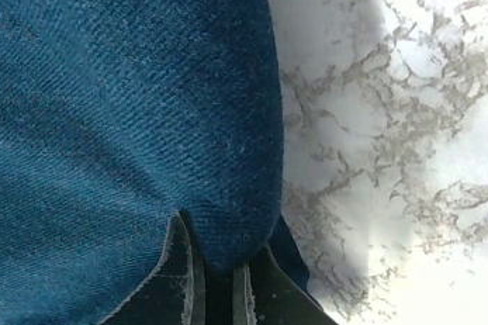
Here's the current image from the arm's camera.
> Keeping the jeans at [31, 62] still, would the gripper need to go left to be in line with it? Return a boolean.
true
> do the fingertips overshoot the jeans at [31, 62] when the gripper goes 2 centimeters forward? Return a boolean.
false
